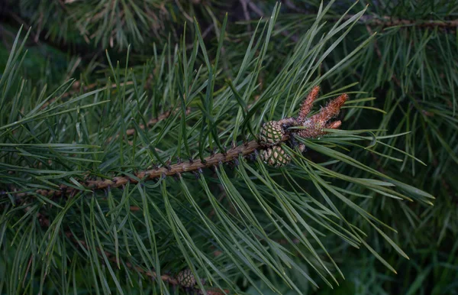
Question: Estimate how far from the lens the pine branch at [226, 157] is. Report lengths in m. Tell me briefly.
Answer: 0.423 m or so.

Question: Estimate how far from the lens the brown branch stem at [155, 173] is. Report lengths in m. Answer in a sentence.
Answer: It's roughly 0.438 m from the lens.

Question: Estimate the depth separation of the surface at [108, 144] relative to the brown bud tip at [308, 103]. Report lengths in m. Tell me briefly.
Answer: Just about 0.114 m.

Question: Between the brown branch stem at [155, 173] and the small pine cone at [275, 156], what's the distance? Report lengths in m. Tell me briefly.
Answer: Straight line: 0.082 m.

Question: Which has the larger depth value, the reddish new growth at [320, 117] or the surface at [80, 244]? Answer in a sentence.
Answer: I think the surface at [80, 244].

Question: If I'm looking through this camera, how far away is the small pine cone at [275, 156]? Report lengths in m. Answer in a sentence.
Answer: I'd estimate 0.405 m.

